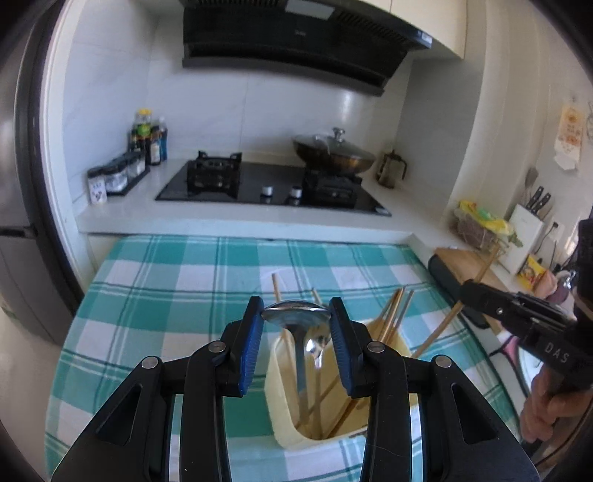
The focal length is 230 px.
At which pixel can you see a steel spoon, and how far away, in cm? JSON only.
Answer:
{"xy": [296, 315], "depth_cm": 9.9}

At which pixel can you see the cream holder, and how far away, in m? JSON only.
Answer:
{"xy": [281, 419], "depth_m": 0.186}

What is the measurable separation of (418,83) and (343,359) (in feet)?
4.098

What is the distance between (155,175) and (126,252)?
0.399 metres

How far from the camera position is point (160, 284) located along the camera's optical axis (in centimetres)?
39.7

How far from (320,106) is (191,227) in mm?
796

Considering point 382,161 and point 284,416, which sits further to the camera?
point 382,161

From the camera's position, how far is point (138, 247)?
1.509 ft

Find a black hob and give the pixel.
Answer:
(267, 185)

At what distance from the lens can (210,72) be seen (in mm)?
725

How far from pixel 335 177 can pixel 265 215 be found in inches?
13.18

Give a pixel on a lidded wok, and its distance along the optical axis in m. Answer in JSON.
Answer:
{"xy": [333, 152], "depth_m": 0.657}

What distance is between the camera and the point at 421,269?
59.5 centimetres

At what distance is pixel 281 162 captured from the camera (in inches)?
40.50

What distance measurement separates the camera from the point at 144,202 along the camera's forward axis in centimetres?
53.4

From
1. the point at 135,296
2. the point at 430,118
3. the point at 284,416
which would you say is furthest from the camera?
the point at 430,118

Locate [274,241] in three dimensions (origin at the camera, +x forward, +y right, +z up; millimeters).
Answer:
(575, -50, 11)

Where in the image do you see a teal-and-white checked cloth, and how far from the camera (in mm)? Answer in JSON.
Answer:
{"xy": [166, 296], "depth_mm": 377}

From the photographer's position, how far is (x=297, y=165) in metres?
1.051

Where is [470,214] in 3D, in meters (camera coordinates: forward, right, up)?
(0.671, 0.665, 0.117)

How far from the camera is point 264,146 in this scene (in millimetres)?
977
